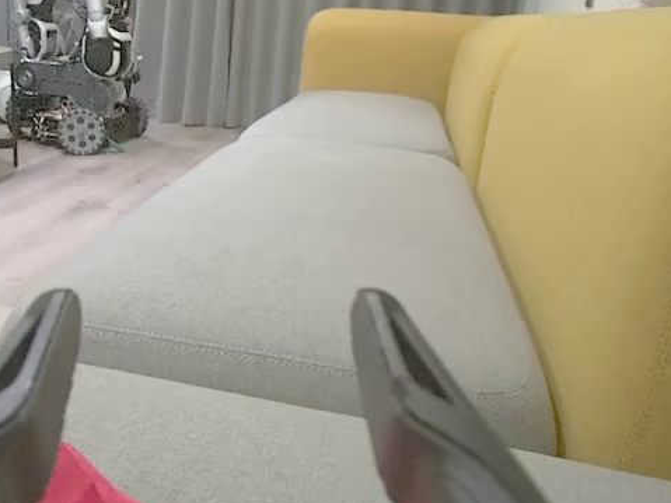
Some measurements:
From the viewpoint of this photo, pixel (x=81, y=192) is 2.29 m away.
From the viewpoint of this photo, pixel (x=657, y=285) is 0.58 m away.
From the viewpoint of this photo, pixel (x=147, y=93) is 3.76 m away.
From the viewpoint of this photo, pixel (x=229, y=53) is 3.68 m away.
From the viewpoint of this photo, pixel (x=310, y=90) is 2.88 m away.
